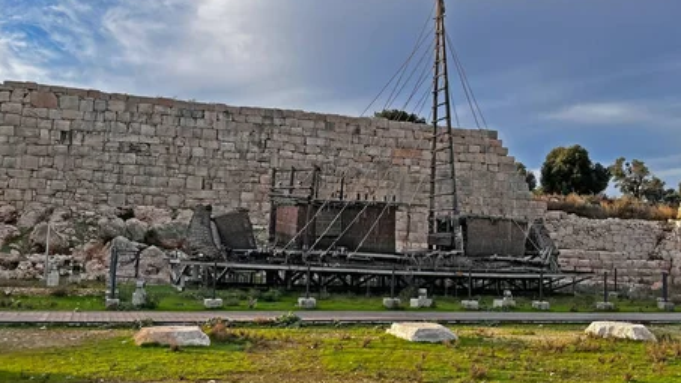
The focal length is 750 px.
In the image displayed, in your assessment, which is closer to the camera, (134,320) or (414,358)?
(414,358)

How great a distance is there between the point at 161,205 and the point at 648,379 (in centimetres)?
1716

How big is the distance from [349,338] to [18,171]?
49.9ft

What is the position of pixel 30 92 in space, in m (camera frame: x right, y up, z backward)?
(-9.05, 2.91, -22.19)

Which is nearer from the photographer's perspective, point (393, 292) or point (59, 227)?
point (393, 292)

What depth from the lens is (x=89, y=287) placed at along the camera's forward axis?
16629 millimetres

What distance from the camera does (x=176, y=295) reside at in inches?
612

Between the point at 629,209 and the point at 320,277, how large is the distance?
1633 cm

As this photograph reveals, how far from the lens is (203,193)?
75.8ft

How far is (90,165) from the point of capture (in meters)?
22.4

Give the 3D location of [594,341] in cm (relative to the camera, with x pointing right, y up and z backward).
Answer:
(347, -205, -1020)

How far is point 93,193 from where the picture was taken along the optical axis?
2231cm

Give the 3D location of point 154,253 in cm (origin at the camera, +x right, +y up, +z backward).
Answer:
(-512, -169, -2088)

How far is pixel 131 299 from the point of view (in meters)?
13.9

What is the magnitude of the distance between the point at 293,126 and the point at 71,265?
797 centimetres

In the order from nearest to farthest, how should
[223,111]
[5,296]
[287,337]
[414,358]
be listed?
[414,358], [287,337], [5,296], [223,111]

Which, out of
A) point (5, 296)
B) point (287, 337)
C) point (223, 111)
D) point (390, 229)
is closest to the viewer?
point (287, 337)

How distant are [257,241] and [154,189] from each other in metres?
3.74

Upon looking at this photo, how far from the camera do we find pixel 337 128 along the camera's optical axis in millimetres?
24579

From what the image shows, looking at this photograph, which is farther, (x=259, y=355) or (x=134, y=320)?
(x=134, y=320)

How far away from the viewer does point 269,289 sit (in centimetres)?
1770

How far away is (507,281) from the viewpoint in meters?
19.9

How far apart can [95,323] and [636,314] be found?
34.9 ft
